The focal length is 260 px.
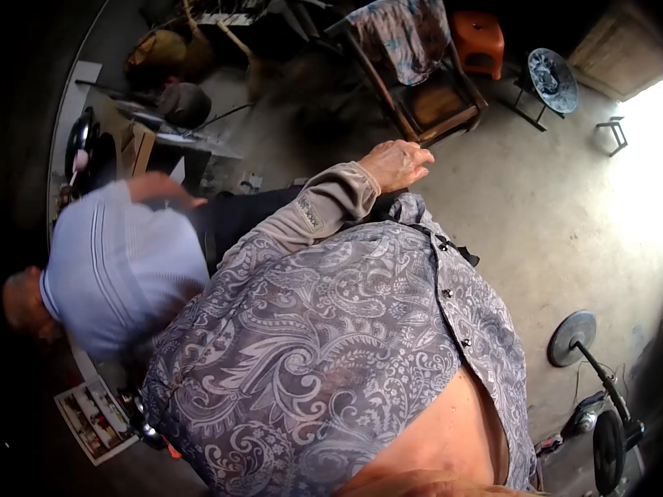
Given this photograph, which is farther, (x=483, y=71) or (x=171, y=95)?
(x=171, y=95)

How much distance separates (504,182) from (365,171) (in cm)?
109.3

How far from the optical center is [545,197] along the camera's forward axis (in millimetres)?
931

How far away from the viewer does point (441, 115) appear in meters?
0.83

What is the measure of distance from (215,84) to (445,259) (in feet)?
7.18

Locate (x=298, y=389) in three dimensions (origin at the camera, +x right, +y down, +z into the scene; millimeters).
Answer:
(-19, 81, 130)

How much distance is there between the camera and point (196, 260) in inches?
22.14

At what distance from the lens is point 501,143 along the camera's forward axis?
1000 millimetres

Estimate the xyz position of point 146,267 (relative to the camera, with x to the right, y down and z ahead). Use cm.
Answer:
(-39.6, 4.3, 44.4)

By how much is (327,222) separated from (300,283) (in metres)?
0.18

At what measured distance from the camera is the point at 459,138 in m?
1.08

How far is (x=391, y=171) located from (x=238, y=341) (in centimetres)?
28.6

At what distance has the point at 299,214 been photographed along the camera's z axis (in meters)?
0.34

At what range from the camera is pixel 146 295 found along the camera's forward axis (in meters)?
0.43

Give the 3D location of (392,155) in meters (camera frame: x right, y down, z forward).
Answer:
(0.087, -0.130, 0.337)

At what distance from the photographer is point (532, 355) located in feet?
3.42

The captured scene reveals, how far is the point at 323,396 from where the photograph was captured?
132 mm

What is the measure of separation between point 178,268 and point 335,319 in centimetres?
48.8

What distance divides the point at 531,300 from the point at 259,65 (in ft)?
6.56
